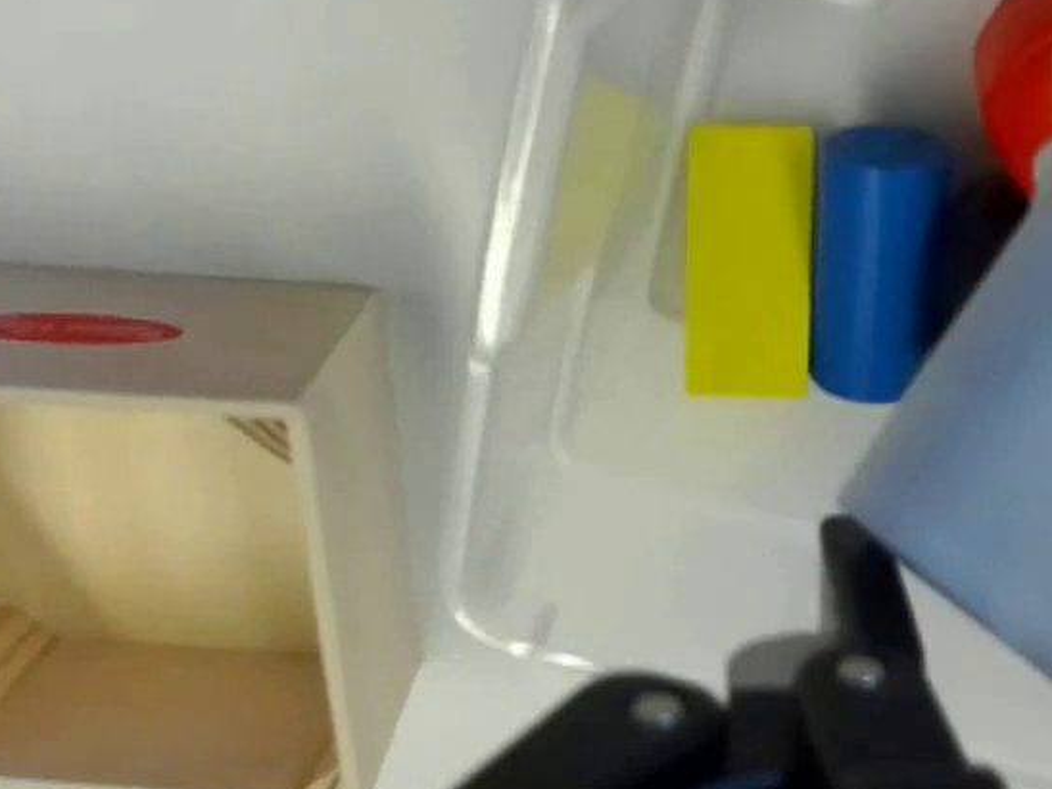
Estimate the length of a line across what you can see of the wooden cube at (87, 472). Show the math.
Physical size ≈ 14.3 cm
Edges: (68, 783), (100, 272)
Apparent size = sqrt((100 - 68)^2 + (783 - 272)^2) = 512 px
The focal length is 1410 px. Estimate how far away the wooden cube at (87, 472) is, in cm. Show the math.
Depth = focal length * physical size / apparent size = 1410 * 14.3 / 512 = 39.4 cm
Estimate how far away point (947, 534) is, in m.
0.145
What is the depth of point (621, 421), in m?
0.389
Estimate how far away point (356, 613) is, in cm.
36.9
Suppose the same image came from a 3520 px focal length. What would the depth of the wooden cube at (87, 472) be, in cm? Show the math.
Depth = focal length * physical size / apparent size = 3520 * 14.3 / 512 = 98.3 cm
